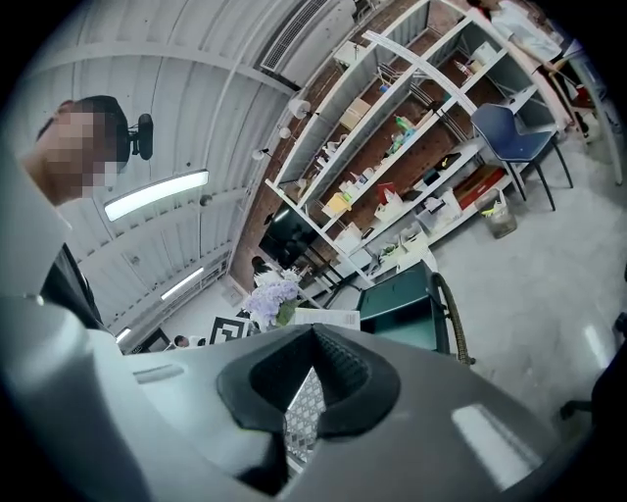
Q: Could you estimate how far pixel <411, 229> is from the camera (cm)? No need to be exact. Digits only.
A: 151
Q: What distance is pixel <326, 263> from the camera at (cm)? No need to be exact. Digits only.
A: 224
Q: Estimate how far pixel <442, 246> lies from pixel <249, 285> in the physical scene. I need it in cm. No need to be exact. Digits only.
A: 518
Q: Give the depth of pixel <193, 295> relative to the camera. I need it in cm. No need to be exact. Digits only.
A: 375
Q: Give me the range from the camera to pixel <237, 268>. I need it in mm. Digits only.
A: 4591
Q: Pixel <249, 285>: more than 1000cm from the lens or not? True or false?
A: false
